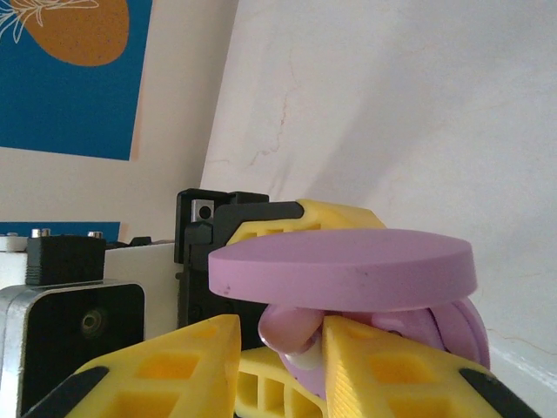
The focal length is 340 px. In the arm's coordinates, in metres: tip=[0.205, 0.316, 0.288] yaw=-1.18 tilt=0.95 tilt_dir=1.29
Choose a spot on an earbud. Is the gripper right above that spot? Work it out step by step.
Earbud: pixel (291, 326)
Where the gripper would land: (530, 265)
Gap right in the image: about 0.010 m (as if seen from straight overhead; perspective puts the point's pixel left of the landing spot)
Gap up in the image: about 0.004 m
Image right, in the arm's axes = (cos(yaw), sin(yaw)) = (cos(-1.18), sin(-1.18)) = (0.381, -0.925)
Image up, in the arm's axes = (-sin(yaw), cos(yaw)) = (0.925, 0.381)
Move = gap right * image right + gap up * image up = 0.010 * (0.381, -0.925) + 0.004 * (0.925, 0.381) = (0.008, -0.008) m
Goal = tip + move = (0.205, 0.316) + (0.008, -0.008) = (0.213, 0.308) m
Distance to move = sqrt(0.008^2 + (-0.008)^2) = 0.011 m
Lined up (within 0.02 m)? 0.011 < 0.02, so yes
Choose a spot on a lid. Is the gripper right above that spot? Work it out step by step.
Lid: pixel (344, 270)
Where the gripper would land: (530, 265)
Gap right in the image: about 0.036 m (as if seen from straight overhead; perspective puts the point's pixel left of the landing spot)
Gap up in the image: about 0.021 m
Image right, in the arm's axes = (cos(yaw), sin(yaw)) = (cos(-1.18), sin(-1.18)) = (0.381, -0.925)
Image up, in the arm's axes = (-sin(yaw), cos(yaw)) = (0.925, 0.381)
Move = gap right * image right + gap up * image up = 0.036 * (0.381, -0.925) + 0.021 * (0.925, 0.381) = (0.033, -0.025) m
Goal = tip + move = (0.205, 0.316) + (0.033, -0.025) = (0.238, 0.291) m
Distance to move = sqrt(0.033^2 + (-0.025)^2) = 0.041 m
Lined up (within 0.02 m)? 0.041 >= 0.02, so no
